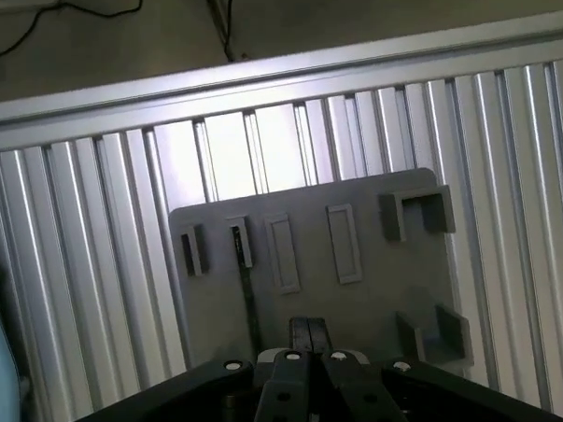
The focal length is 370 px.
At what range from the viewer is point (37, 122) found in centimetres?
28.9

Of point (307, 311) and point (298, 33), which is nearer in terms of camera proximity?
point (307, 311)

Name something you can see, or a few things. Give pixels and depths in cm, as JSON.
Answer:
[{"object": "grey fixture plate", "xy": [373, 296], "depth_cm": 28.3}, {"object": "thin dark strip", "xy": [246, 288], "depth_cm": 28.0}]

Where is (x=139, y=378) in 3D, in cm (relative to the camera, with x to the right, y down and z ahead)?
(-11.3, 13.3, 28.7)

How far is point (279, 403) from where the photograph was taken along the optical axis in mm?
81

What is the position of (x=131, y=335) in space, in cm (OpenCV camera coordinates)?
(-11.9, 9.9, 28.7)

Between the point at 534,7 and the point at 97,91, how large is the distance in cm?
132.9

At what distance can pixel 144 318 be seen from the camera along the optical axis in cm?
28.6

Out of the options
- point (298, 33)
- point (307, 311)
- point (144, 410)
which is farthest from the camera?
point (298, 33)

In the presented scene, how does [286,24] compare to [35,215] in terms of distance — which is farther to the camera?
[286,24]

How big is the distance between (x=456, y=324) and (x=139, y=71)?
1142 millimetres

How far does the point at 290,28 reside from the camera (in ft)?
3.559

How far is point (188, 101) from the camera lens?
28.4 cm

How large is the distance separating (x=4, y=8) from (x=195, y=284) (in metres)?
1.303

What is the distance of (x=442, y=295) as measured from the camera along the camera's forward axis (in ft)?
0.936

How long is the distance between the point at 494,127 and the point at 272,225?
19.4 cm

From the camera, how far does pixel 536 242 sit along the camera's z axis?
0.966 feet

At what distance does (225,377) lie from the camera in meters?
0.095
